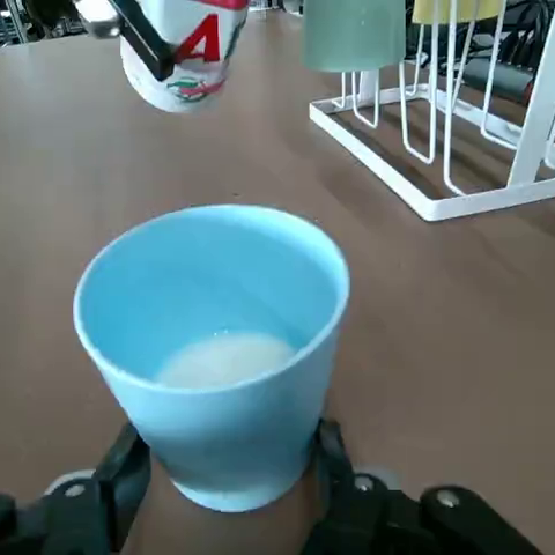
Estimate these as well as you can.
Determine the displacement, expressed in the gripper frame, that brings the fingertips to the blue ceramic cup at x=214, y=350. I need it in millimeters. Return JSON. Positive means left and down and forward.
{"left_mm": 8, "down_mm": -27, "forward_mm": 11}

